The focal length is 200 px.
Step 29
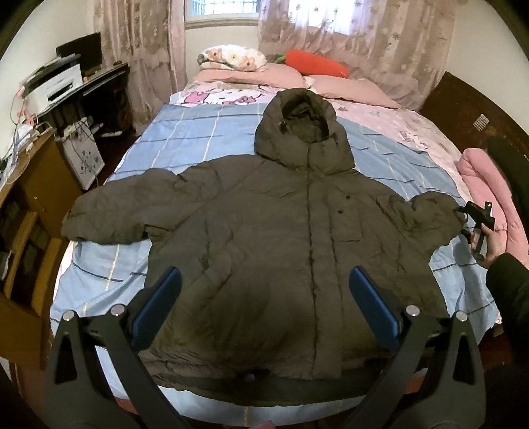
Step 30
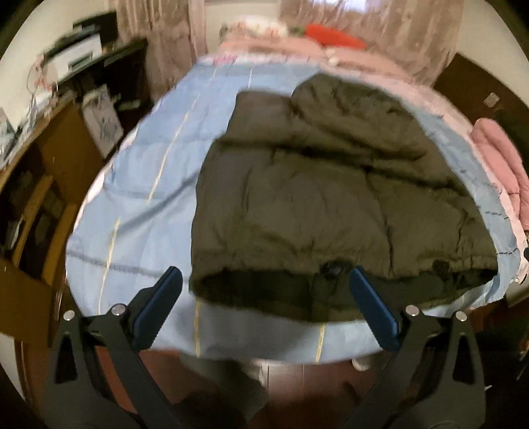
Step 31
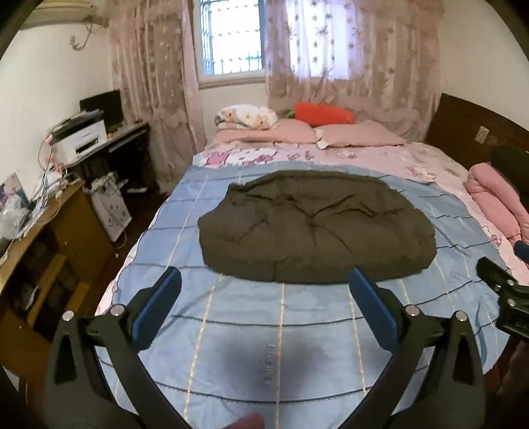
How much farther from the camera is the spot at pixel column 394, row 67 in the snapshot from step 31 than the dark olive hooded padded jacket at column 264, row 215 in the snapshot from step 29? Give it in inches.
28.1 inches.
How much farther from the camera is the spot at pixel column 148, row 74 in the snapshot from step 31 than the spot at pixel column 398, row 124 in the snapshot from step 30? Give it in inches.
34.4 inches.
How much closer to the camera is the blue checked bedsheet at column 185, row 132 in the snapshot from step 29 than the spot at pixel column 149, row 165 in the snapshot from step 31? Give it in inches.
39.1 inches.
